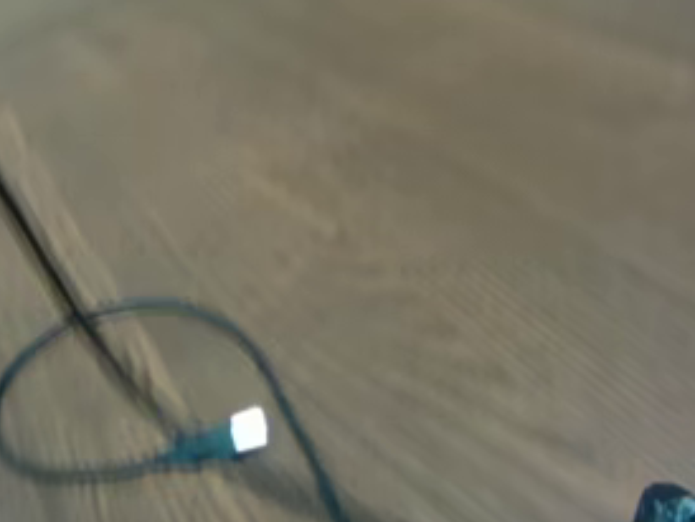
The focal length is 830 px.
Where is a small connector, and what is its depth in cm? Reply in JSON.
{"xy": [234, 439], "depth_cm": 36.2}
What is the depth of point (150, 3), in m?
0.823
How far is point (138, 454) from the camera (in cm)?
37.1
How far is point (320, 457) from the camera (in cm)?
34.6
